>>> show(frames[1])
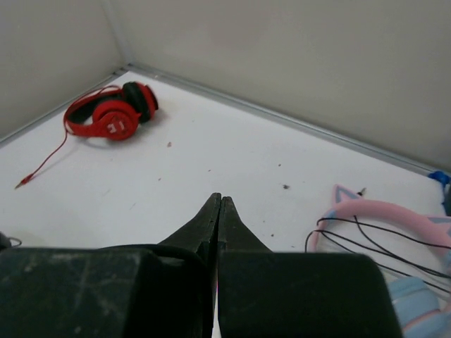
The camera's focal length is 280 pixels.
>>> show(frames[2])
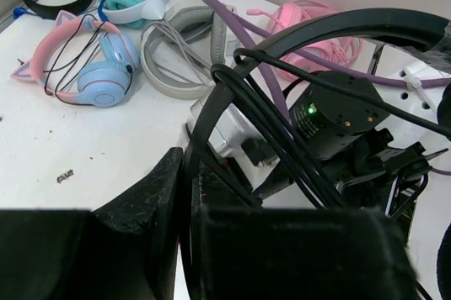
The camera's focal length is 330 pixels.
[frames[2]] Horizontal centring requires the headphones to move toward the right.
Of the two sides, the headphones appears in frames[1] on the right.
